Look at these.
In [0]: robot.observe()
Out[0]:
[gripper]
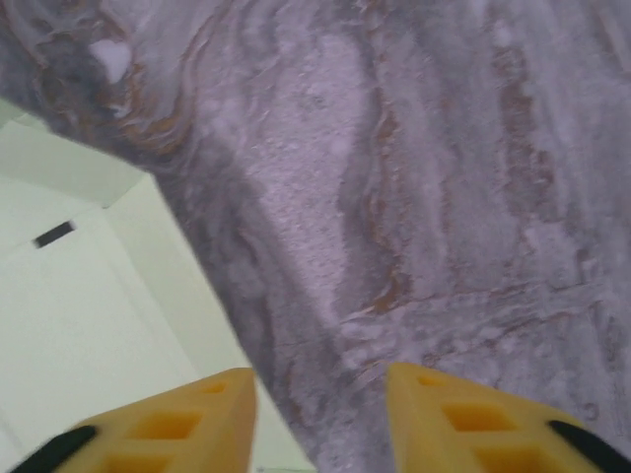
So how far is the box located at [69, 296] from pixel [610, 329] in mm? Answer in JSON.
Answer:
{"result_mm": 347}
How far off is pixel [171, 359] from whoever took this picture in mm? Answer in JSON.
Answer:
{"result_mm": 205}
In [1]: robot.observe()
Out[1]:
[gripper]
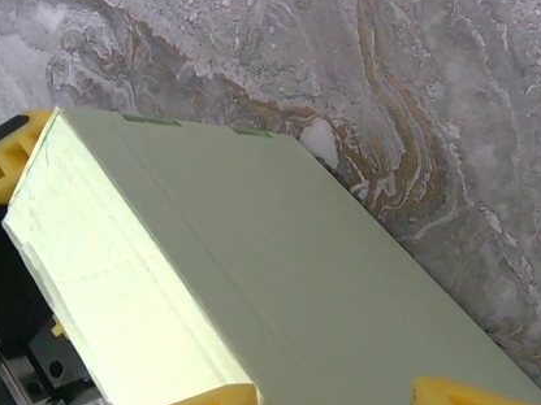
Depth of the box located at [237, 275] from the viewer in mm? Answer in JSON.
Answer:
{"result_mm": 124}
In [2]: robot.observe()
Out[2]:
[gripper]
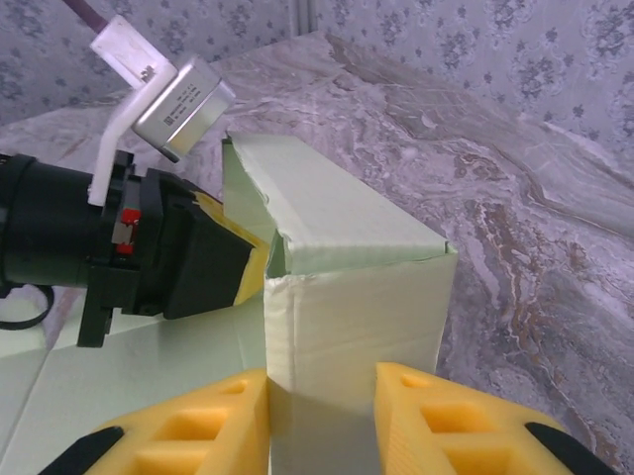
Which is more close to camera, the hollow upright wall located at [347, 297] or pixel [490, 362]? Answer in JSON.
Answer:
{"result": "hollow upright wall located at [347, 297]"}
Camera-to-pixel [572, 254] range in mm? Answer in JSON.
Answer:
{"result_mm": 301}
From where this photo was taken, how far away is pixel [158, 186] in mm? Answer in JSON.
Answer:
{"result_mm": 185}
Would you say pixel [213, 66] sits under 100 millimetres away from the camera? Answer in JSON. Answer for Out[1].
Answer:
{"result": false}
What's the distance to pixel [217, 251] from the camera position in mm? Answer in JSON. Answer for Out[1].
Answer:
{"result_mm": 128}
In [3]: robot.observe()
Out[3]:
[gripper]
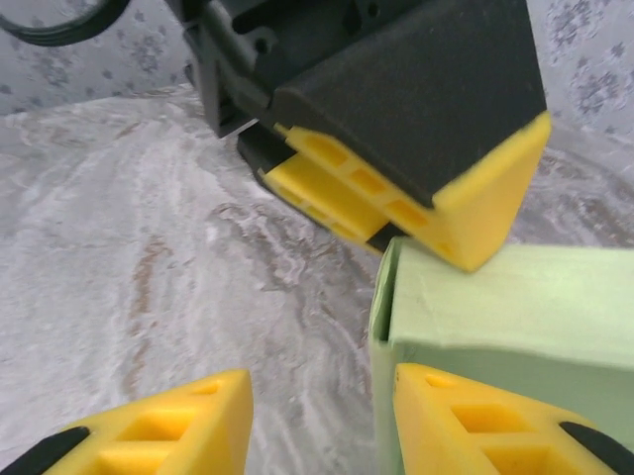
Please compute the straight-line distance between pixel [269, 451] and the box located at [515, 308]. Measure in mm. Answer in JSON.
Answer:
{"result_mm": 122}
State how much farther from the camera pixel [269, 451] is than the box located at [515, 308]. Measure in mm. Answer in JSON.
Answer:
{"result_mm": 69}
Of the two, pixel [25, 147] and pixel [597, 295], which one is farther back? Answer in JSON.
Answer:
{"result": "pixel [25, 147]"}
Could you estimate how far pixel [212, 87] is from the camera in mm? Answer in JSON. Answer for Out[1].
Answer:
{"result_mm": 246}
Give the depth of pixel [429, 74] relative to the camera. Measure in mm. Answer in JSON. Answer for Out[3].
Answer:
{"result_mm": 77}
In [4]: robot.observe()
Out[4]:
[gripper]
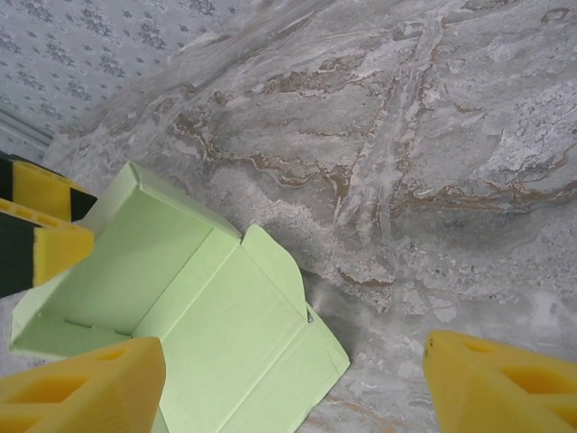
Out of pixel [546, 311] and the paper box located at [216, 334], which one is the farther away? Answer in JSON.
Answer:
{"result": "paper box located at [216, 334]"}
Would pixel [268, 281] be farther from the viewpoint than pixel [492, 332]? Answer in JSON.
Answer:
{"result": true}
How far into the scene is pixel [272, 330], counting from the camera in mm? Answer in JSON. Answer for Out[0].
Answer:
{"result_mm": 217}
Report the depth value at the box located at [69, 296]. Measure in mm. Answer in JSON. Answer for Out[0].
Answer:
{"result_mm": 193}
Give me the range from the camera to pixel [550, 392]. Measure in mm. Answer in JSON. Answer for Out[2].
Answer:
{"result_mm": 227}
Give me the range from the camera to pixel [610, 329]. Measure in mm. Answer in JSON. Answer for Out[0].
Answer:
{"result_mm": 273}
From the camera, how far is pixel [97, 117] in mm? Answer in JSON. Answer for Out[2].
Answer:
{"result_mm": 480}
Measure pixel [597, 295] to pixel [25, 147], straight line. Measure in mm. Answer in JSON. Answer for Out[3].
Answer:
{"result_mm": 457}
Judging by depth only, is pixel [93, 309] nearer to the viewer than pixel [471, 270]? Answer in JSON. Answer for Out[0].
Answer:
{"result": true}
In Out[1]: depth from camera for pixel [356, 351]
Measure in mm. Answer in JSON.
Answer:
{"result_mm": 124}
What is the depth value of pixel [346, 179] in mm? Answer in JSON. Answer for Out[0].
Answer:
{"result_mm": 226}
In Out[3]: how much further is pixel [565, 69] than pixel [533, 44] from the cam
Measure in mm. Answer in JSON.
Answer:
{"result_mm": 382}
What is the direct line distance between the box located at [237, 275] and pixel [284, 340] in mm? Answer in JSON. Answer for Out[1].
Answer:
{"result_mm": 20}
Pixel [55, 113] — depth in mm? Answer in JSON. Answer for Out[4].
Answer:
{"result_mm": 758}
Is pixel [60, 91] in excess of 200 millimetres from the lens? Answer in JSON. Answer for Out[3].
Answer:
{"result": true}
